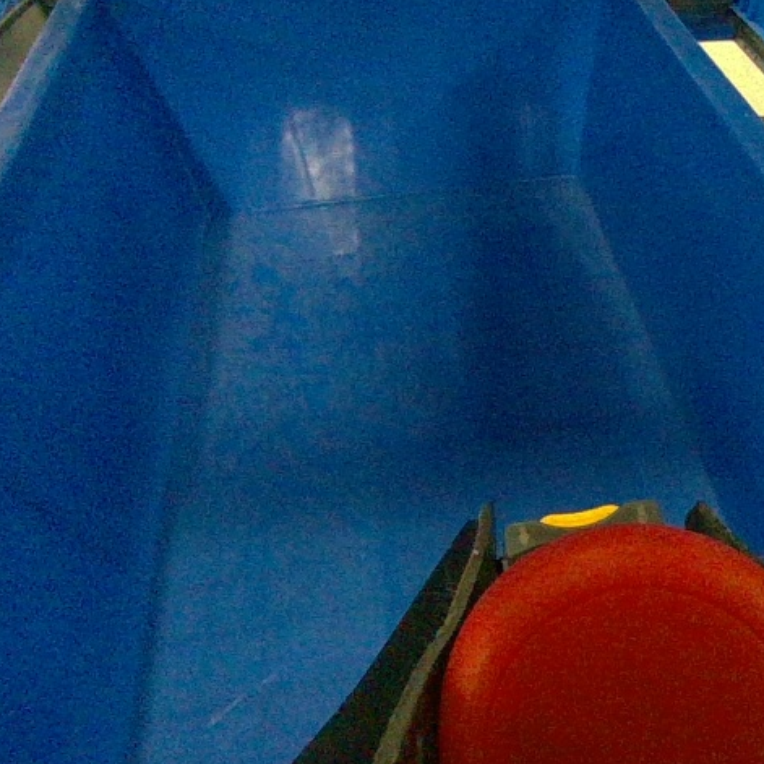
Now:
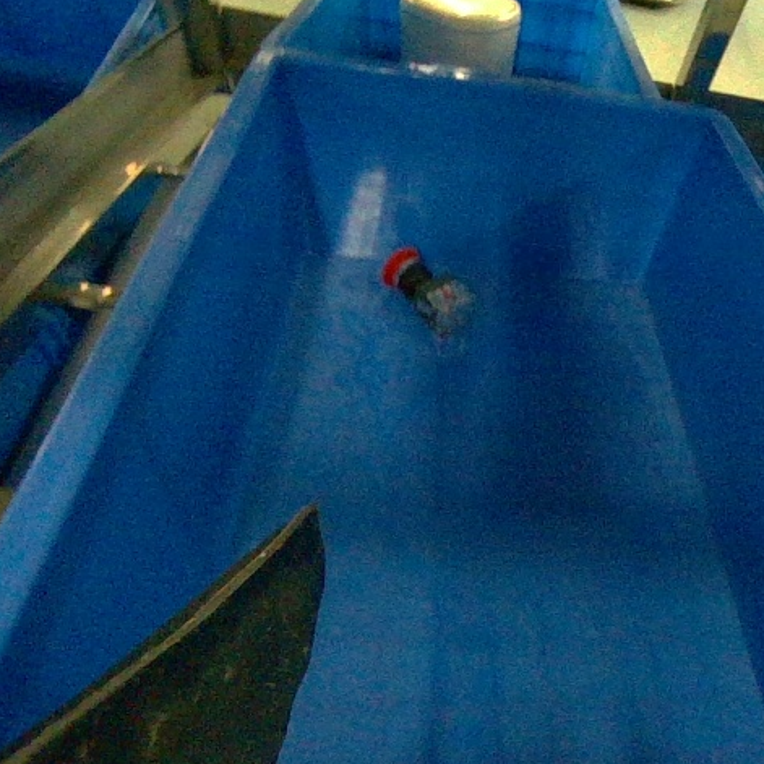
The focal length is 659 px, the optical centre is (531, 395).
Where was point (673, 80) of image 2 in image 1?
out of view
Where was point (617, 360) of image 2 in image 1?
[560, 263]
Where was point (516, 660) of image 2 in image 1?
hidden
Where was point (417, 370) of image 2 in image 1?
[340, 317]
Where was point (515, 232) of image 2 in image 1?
[423, 144]
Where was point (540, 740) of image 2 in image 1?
hidden
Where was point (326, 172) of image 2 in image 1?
[194, 117]
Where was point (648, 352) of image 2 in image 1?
[593, 248]
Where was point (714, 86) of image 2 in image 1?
out of view
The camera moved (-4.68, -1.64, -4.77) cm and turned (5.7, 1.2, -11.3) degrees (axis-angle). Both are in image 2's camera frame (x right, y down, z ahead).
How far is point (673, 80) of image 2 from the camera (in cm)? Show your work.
Match in image 1: out of view, so can't triangulate
Depth ≈ 92.8 cm
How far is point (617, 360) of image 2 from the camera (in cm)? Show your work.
Match in image 1: (560, 263)
Lens distortion: small
Without the rotation = (560, 263) rotated by (-5.7, -1.2, 11.3) degrees = (564, 336)
Shift in x = 564 - 617 = -53 px
Pixels from centre = 564 - 531 = 33 px
Depth = (focal length · move right - pixels from centre · move ahead) / shift = (659 · (-4.68) - 33 · (-4.77)) / (-53) = (-3084.12 - (-157.41)) / (-53) = -2926.71 / (-53) = 55.2 cm
